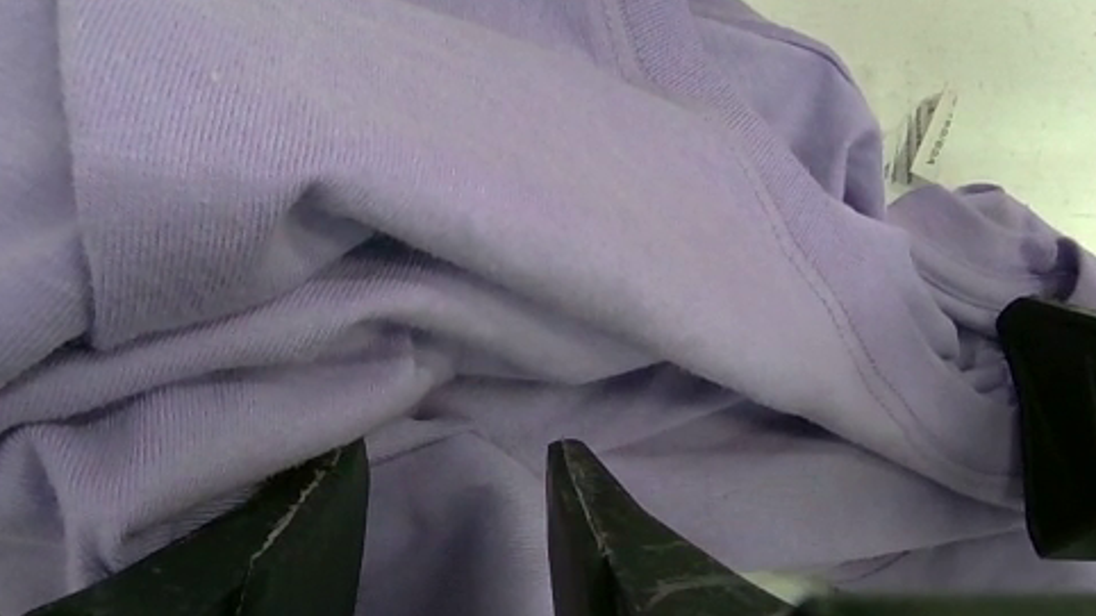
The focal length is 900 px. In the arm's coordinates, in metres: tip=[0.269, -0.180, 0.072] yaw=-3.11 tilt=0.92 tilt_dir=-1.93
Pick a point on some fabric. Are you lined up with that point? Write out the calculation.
Fabric: pixel (187, 182)
Where the gripper would land if lowered vertically: (421, 444)
Error right in the image ≈ -0.047 m
Error up in the image ≈ 0.038 m
Image right, in the arm's axes = (cos(yaw), sin(yaw)) = (cos(-3.11), sin(-3.11)) = (-1.000, -0.032)
Image up, in the arm's axes = (-sin(yaw), cos(yaw)) = (0.032, -1.000)
Move = error right × image right + error up × image up = -0.047 × (-1.000, -0.032) + 0.038 × (0.032, -1.000) = (0.048, -0.036) m
New position = tip + move = (0.269, -0.180) + (0.048, -0.036) = (0.317, -0.216) m
Distance to move = √(0.048² + (-0.036)²) = 0.060 m
Lined up (within 0.02 m)? 0.060 ≥ 0.02, so no
